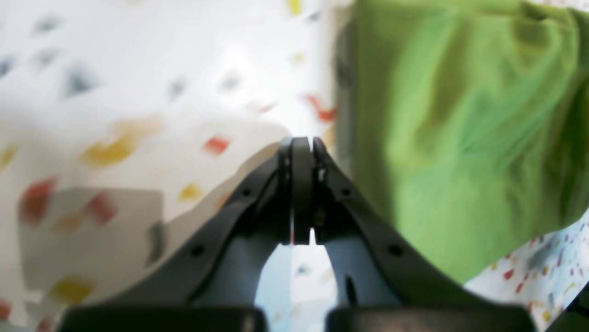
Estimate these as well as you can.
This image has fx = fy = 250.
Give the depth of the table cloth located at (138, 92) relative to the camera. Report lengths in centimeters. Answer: Approximately 9.0 cm
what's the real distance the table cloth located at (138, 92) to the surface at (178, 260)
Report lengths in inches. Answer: Approximately 2.5 in
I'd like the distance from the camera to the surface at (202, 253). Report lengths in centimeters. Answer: Approximately 6.5 cm
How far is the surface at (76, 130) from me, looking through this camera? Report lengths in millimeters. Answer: Approximately 82 mm
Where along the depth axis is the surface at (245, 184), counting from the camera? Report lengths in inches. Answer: Approximately 3.6 in
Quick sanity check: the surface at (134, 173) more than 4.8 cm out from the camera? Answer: Yes
